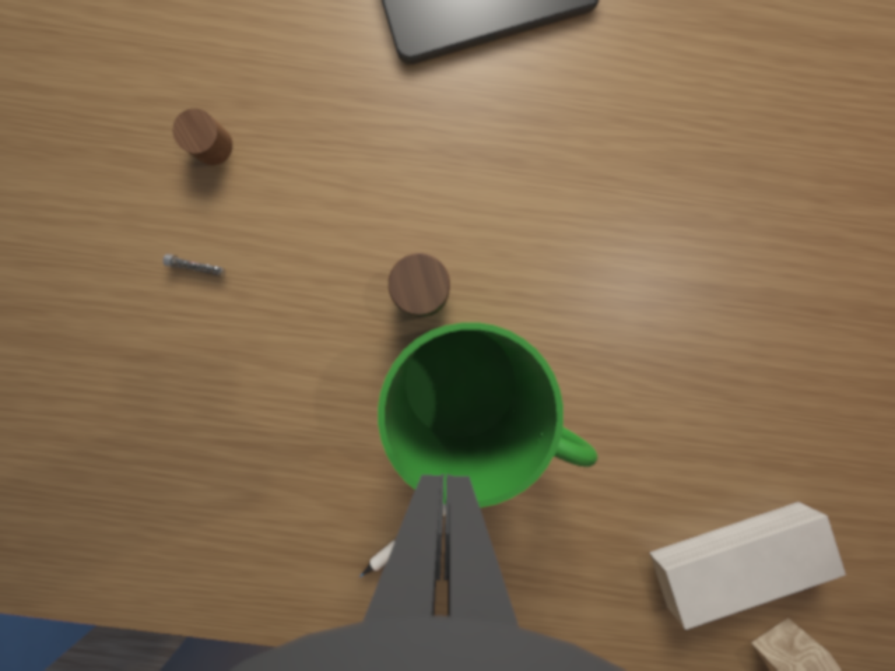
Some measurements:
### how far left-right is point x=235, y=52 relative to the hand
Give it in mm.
146mm left

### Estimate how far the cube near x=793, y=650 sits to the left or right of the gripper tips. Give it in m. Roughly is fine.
0.23m right

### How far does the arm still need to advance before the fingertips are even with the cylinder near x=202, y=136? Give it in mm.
131mm

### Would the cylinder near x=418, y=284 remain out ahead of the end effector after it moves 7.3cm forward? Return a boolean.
True

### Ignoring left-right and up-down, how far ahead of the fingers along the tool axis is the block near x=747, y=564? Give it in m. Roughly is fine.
0.14m

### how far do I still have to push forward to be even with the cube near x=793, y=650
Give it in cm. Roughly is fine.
14cm

